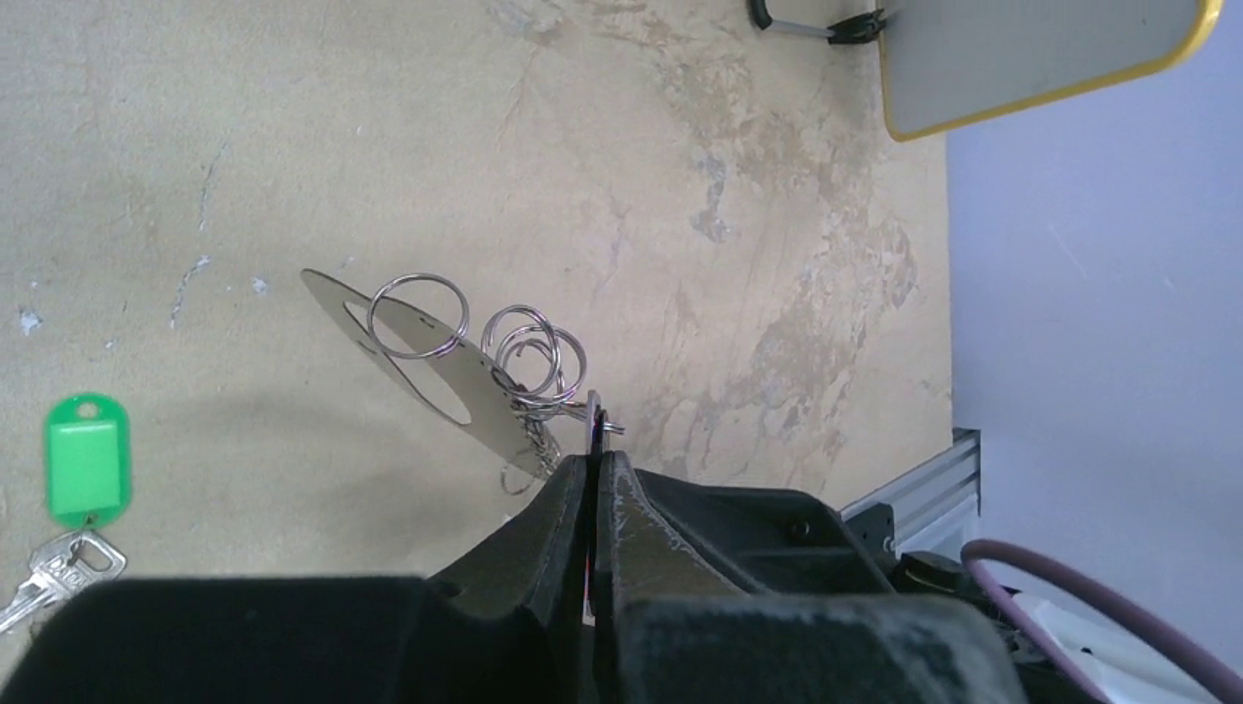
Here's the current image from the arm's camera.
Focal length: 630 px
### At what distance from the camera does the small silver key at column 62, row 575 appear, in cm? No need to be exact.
Its depth is about 22 cm.

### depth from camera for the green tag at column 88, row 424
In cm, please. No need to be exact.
Maybe 22 cm.

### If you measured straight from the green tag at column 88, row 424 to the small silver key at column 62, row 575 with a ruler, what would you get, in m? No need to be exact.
Around 0.05 m.

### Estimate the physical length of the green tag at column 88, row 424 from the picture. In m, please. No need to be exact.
It comes to about 0.05 m.

